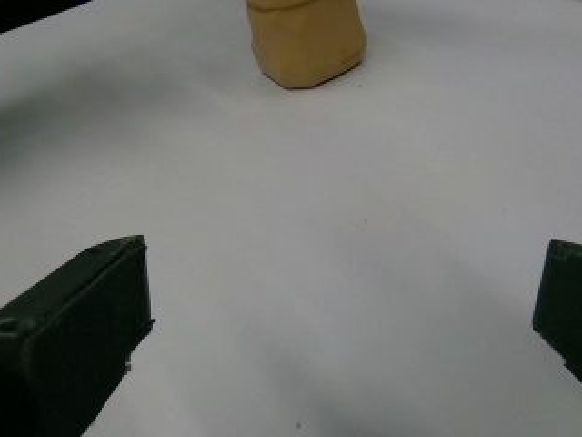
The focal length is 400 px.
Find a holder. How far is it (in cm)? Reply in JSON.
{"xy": [306, 42], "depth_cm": 26.4}
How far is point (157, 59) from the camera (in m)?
0.373
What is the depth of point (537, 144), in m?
0.210
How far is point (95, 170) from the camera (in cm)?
26.5
